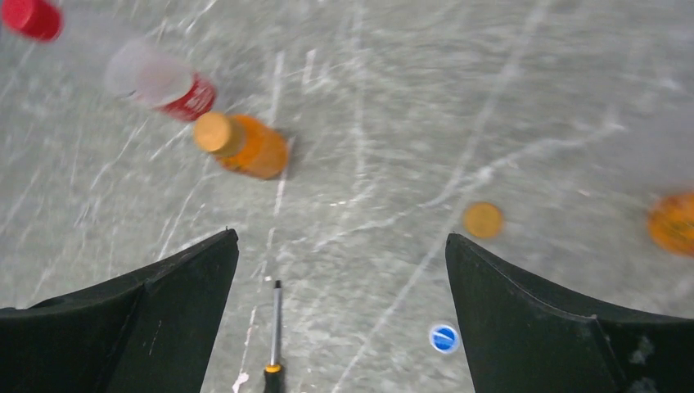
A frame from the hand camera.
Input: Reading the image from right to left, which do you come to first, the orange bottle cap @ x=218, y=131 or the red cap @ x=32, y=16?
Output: the orange bottle cap
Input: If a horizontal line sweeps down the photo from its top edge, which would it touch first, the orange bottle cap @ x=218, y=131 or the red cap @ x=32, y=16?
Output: the red cap
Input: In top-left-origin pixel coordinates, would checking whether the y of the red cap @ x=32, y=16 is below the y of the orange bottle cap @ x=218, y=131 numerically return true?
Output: yes
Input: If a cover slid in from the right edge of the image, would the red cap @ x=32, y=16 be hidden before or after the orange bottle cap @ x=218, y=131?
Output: after
